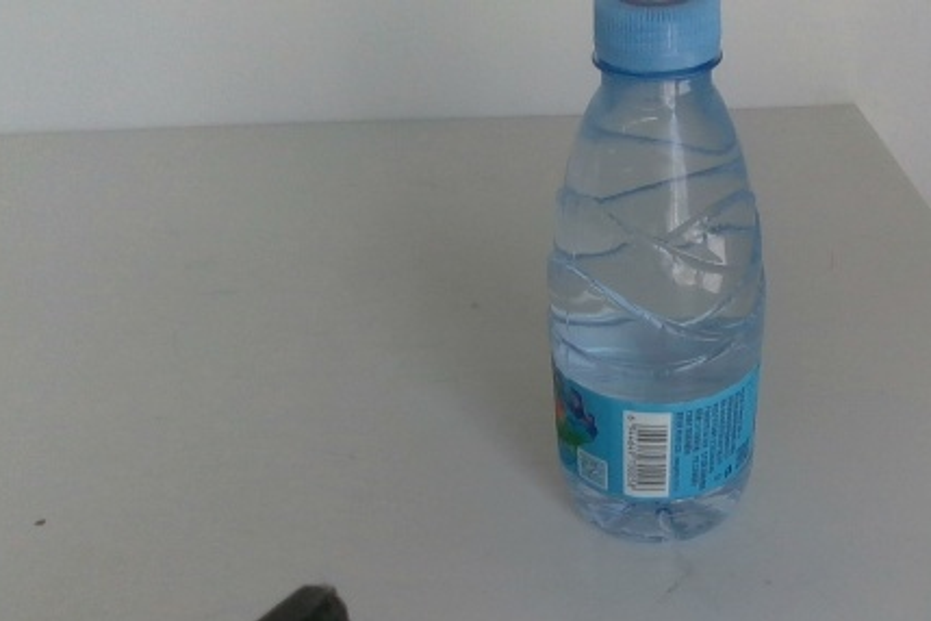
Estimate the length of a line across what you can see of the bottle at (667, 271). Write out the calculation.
Actual size ~ 6.2 cm
Edge pixels: (547, 271), (764, 271)
Apparent size = 764 - 547 = 217 px
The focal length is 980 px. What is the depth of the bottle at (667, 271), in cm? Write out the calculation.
Depth = focal length * actual size / apparent size = 980 * 6.2 / 217 = 28.0 cm
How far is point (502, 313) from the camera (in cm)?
43.7
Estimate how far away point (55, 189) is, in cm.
53.4
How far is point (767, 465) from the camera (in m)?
0.357
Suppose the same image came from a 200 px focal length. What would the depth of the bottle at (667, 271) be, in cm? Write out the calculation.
Depth = focal length * actual size / apparent size = 200 * 6.2 / 217 = 5.7 cm
